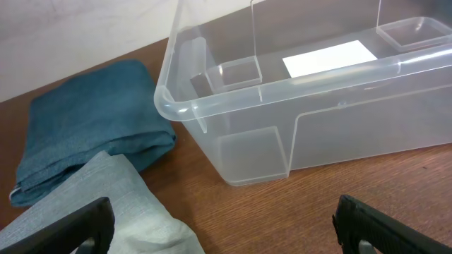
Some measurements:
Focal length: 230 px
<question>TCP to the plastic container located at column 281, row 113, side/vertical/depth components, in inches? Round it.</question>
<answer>2 inches to the right, then 0 inches up, then 3 inches forward</answer>
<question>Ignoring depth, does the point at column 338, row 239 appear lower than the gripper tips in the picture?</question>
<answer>yes</answer>
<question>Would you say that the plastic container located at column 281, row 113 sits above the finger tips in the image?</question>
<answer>yes</answer>
